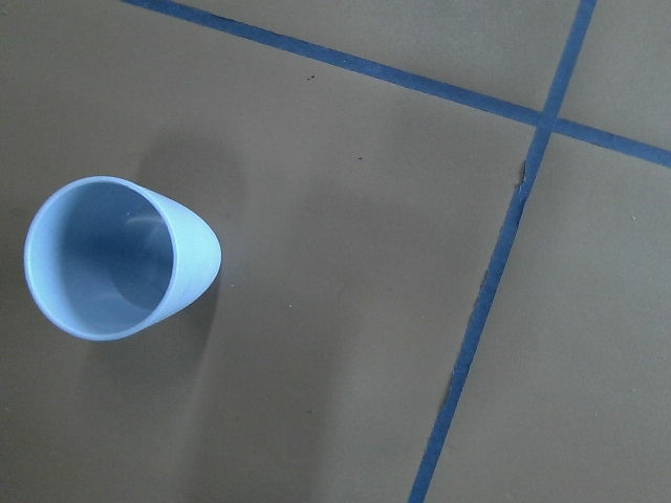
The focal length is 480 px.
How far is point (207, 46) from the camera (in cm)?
33.4
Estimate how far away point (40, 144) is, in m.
0.343
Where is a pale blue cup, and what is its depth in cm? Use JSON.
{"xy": [120, 257], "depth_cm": 31.3}
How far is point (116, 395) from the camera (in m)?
0.339
